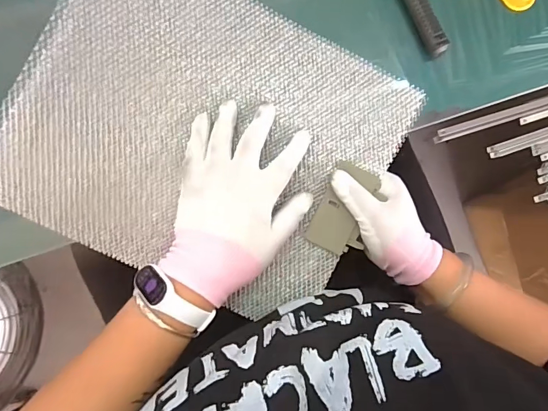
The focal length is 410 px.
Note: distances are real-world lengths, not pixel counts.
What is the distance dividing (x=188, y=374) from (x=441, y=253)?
0.247m

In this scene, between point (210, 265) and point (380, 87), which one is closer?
point (210, 265)

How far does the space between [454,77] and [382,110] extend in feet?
1.494

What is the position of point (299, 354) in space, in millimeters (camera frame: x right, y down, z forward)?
(18, 95, 267)

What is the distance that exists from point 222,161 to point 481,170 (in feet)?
3.038

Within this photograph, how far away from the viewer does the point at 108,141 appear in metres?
0.413

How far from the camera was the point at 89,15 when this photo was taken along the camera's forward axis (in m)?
0.392

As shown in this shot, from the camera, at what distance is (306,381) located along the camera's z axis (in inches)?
10.35

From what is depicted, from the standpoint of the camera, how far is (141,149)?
415 millimetres

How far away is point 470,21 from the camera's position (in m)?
0.674

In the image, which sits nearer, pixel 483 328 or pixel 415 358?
pixel 415 358

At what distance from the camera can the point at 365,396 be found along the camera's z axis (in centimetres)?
25.0

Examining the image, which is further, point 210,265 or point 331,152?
point 331,152

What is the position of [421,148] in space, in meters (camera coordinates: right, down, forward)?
(0.401, -0.155, 1.070)

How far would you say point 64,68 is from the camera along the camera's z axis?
396mm

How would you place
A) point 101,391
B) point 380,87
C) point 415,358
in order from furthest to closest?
1. point 380,87
2. point 101,391
3. point 415,358

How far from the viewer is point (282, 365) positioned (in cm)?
26.1

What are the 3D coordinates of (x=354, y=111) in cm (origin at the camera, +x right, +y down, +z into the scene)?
(8.1, -9.3, 40.0)

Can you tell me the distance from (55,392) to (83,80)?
26.2 centimetres

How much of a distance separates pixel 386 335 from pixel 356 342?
0.021m

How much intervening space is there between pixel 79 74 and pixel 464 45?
624 millimetres

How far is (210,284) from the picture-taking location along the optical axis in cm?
35.5

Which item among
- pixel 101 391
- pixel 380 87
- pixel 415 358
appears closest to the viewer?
pixel 415 358
